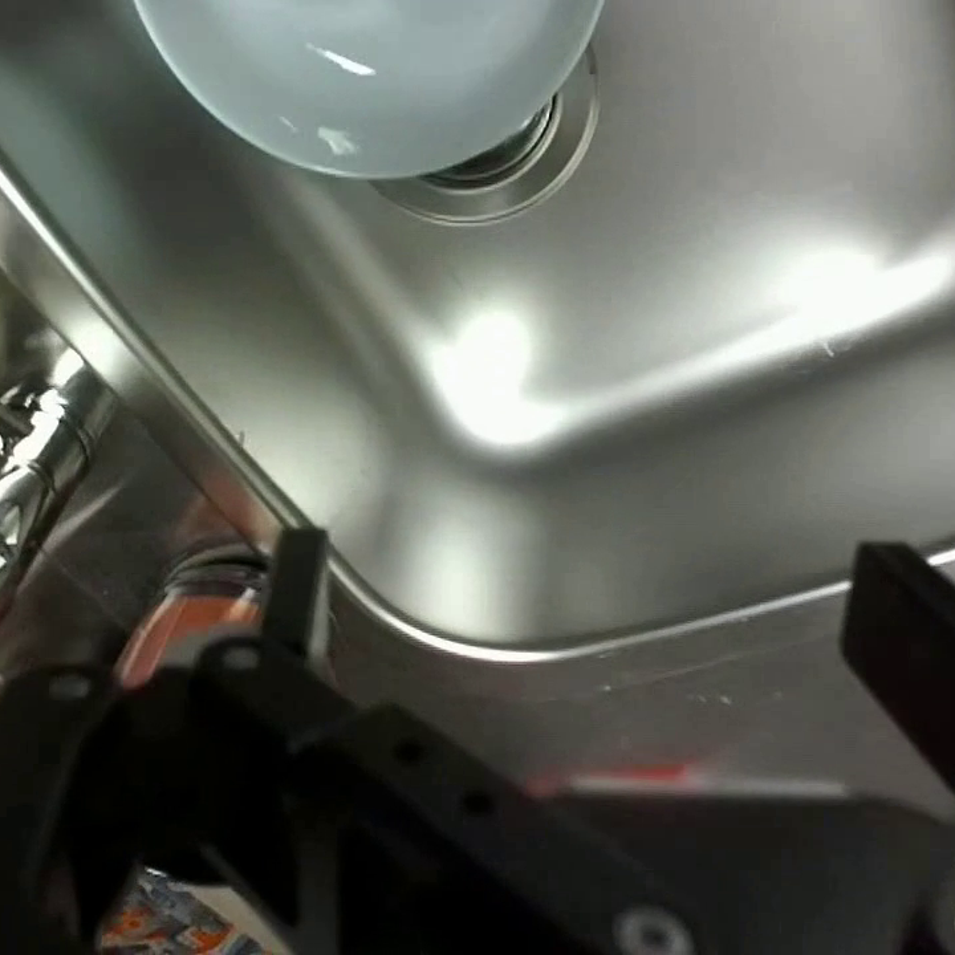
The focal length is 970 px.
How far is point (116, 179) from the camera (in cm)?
43.2
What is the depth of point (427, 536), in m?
0.496
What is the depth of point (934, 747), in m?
0.134
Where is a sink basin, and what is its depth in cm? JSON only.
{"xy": [829, 316], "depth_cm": 47.5}
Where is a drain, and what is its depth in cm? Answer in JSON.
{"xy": [511, 177], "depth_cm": 45.6}
